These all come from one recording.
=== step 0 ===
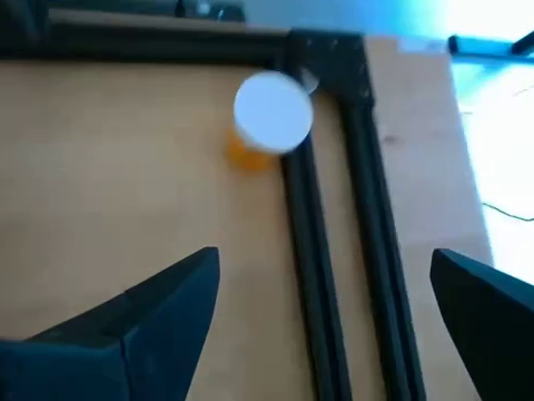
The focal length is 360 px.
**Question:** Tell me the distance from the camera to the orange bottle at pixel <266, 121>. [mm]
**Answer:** about 198 millimeters

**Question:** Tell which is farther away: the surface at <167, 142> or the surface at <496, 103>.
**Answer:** the surface at <496, 103>

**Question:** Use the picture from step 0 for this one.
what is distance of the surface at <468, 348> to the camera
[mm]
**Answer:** about 88 millimeters

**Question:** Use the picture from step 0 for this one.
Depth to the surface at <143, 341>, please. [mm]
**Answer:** about 63 millimeters

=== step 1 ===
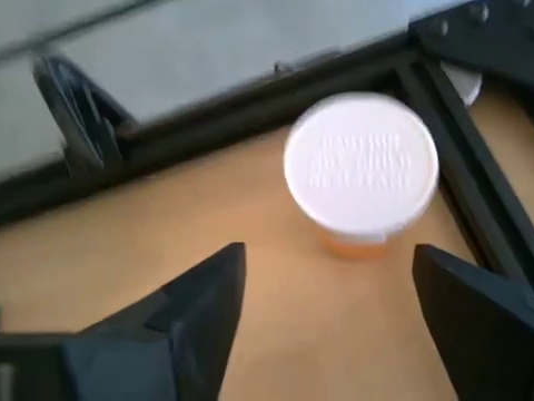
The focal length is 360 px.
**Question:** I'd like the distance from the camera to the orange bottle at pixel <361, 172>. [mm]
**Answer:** about 104 millimeters

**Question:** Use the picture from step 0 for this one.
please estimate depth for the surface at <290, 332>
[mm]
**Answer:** about 243 millimeters

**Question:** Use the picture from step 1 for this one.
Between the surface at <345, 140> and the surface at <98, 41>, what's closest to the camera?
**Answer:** the surface at <345, 140>

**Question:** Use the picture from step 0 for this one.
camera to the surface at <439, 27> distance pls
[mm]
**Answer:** about 1495 millimeters

